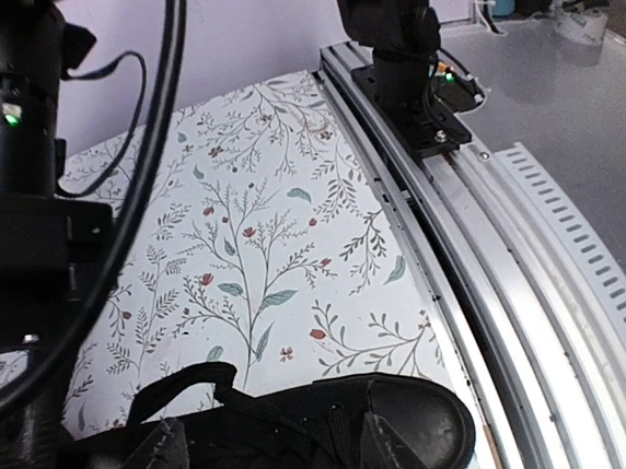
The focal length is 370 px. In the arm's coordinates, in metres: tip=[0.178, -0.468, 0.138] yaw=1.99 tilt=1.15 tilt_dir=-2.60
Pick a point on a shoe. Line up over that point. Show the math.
Shoe: at (274, 454)
Going straight down, the gripper lands at: (319, 463)
Gap right in the image ≈ -0.022 m
Gap up in the image ≈ 0.005 m
Image right, in the arm's axes = (cos(yaw), sin(yaw)) = (cos(1.99), sin(1.99)) = (-0.407, 0.913)
Image up, in the arm's axes = (-sin(yaw), cos(yaw)) = (-0.913, -0.407)
Move = gap right × image right + gap up × image up = -0.022 × (-0.407, 0.913) + 0.005 × (-0.913, -0.407) = (0.004, -0.022) m
Target = tip + move = (0.178, -0.468) + (0.004, -0.022) = (0.182, -0.490) m
Length of the move = √(0.004² + (-0.022)²) = 0.022 m
Lined up to begin with (within 0.02 m)? 0.022 ≥ 0.02, so no
